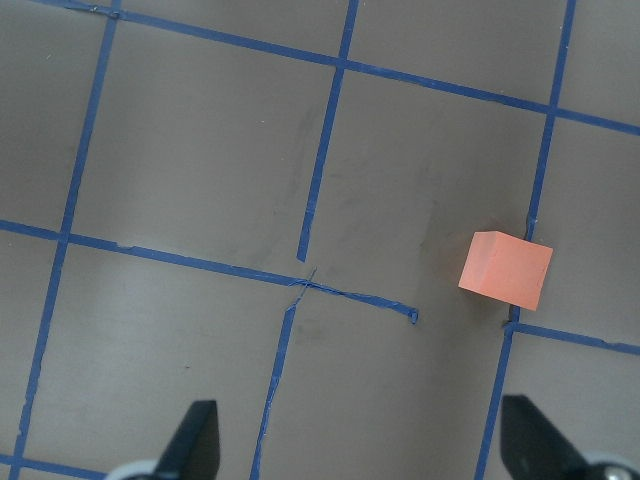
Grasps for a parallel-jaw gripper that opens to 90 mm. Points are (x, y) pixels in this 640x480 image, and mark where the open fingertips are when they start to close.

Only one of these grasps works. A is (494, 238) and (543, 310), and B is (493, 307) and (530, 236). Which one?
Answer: B

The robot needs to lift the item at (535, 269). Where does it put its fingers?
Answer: [[488, 226], [510, 312]]

